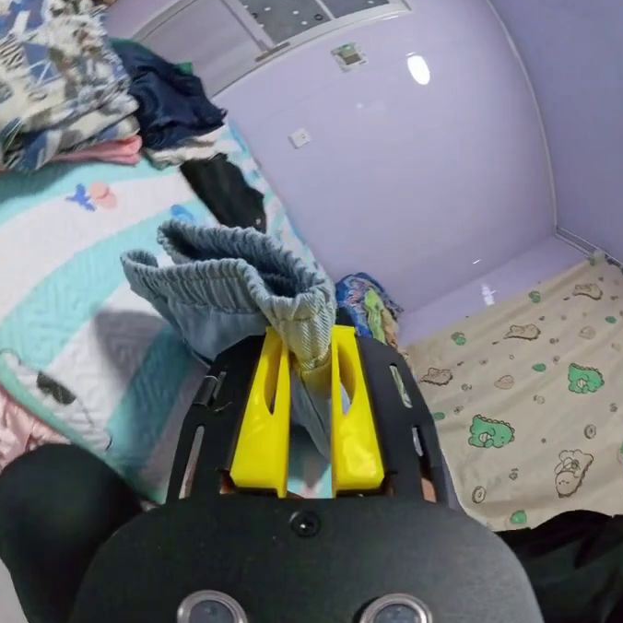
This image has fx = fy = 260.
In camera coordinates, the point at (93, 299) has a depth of 0.7 ft.
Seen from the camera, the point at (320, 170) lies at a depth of 5.0 ft.
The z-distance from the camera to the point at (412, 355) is 5.8 ft.
